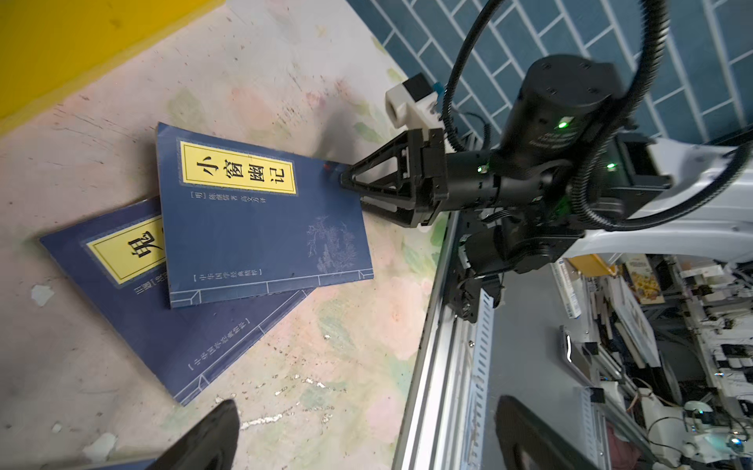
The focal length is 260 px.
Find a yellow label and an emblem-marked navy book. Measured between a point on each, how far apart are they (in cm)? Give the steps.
Yellow label: pixel (213, 167), depth ≈ 21.4 cm
Emblem-marked navy book: pixel (265, 230), depth ≈ 23.3 cm
Difference in the image plane ≈ 5.8 cm
Depth difference = 23.3 - 21.4 = 1.9 cm
Distance = sqrt(difference in the image plane^2 + depth difference^2) = sqrt(5.8^2 + 1.9^2) = 6.1 cm
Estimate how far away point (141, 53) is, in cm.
23.3
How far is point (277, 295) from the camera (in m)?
0.236
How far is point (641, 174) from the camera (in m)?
0.229
